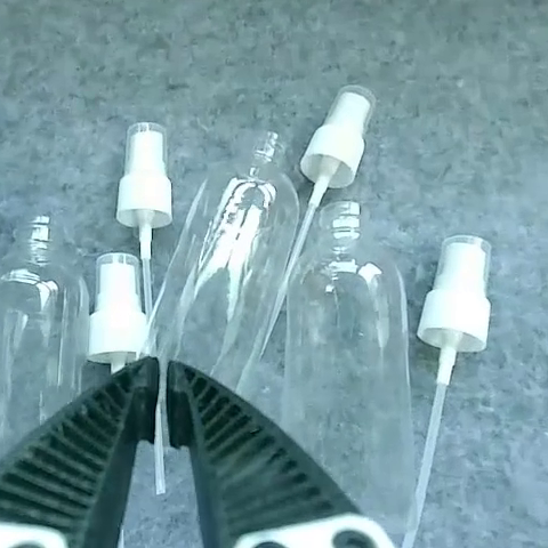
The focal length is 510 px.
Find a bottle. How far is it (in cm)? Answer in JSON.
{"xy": [347, 404], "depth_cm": 19.4}
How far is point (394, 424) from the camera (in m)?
0.191
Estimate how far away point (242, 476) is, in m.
0.088
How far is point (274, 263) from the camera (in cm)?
21.4
